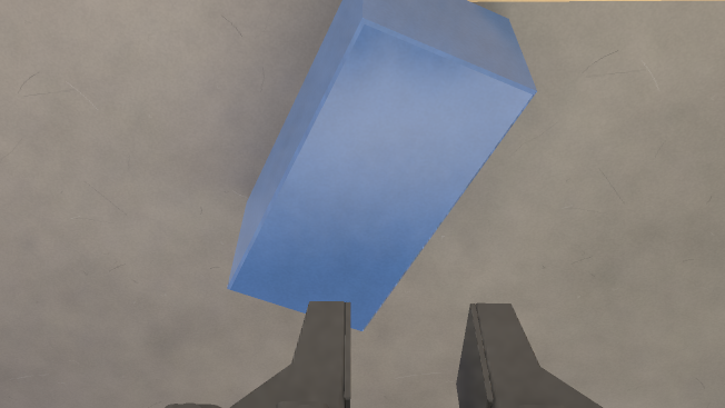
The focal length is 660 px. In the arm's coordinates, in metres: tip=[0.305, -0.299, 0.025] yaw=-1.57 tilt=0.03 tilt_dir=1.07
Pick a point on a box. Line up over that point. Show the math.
Box: pixel (378, 143)
Where the gripper would land: (395, 152)
Offset right in the image: about -0.004 m
Offset up in the image: about 0.002 m
Image right, in the arm's axes = (cos(yaw), sin(yaw)) = (cos(-1.57), sin(-1.57)) = (0.001, -1.000)
Image up, in the arm's axes = (-sin(yaw), cos(yaw)) = (1.000, 0.001)
Move = offset right * image right + offset up * image up = -0.004 * (0.001, -1.000) + 0.002 * (1.000, 0.001) = (0.002, 0.004) m
Target = tip + move = (0.305, -0.299) + (0.002, 0.004) = (0.307, -0.295) m
Distance to move = sqrt(0.002^2 + 0.004^2) = 0.004 m
Lined up to begin with (within 0.02 m)? 0.004 < 0.02, so yes
